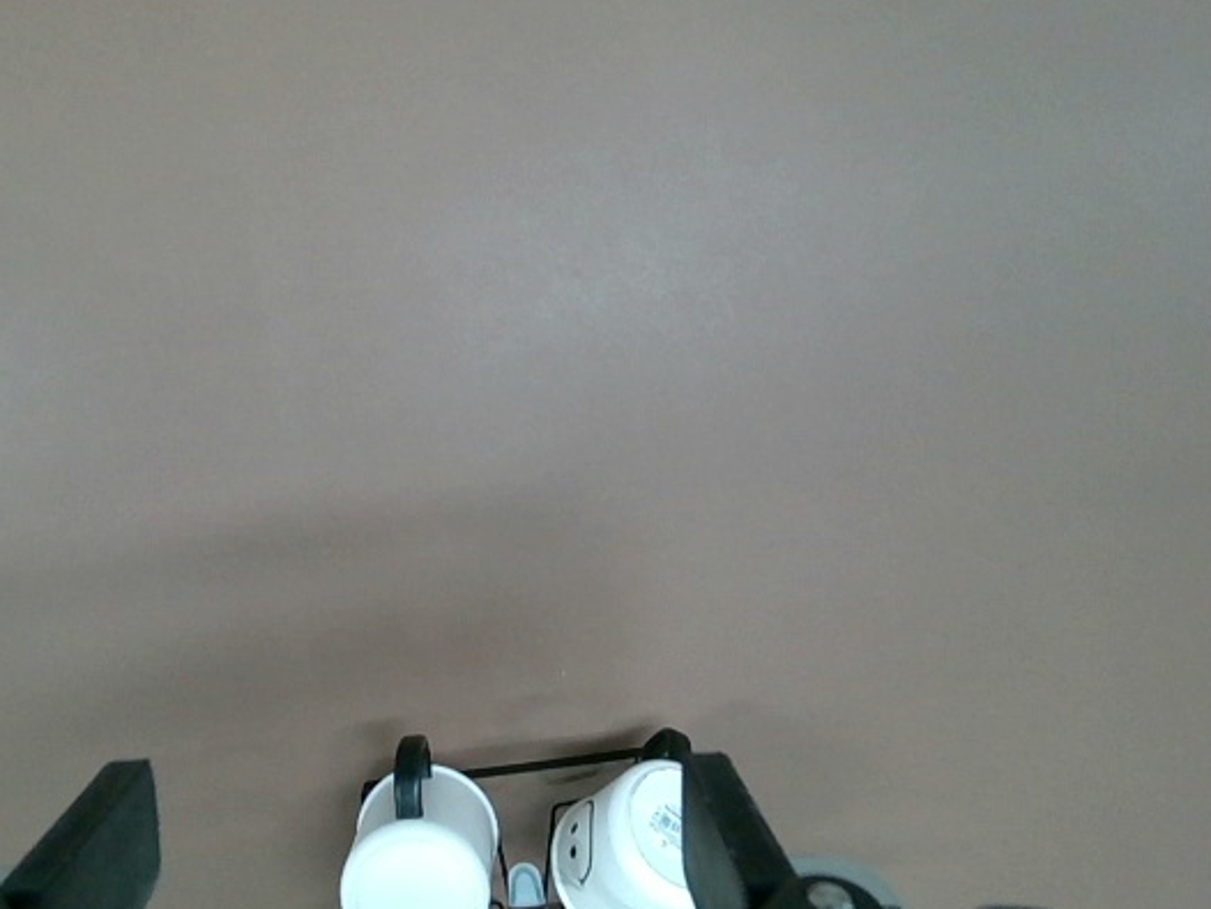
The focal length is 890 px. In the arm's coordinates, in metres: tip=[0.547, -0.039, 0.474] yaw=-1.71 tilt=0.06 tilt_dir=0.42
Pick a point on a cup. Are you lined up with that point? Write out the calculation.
Cup: at (415, 875)
Spot straight below the gripper: (478, 486)
Gap right in the image: about -0.035 m
Gap up in the image: about -0.206 m
Image right, in the arm's axes = (cos(yaw), sin(yaw)) = (cos(-1.71), sin(-1.71)) = (-0.139, -0.990)
Image up, in the arm's axes = (-sin(yaw), cos(yaw)) = (0.990, -0.139)
Move = gap right * image right + gap up * image up = -0.035 * (-0.139, -0.990) + (-0.206) * (0.990, -0.139) = (-0.199, 0.063) m
New position = tip + move = (0.547, -0.039) + (-0.199, 0.063) = (0.348, 0.024) m
Length of the move = sqrt((-0.199)^2 + 0.063^2) = 0.209 m
Lined up (within 0.02 m)? 0.209 >= 0.02, so no
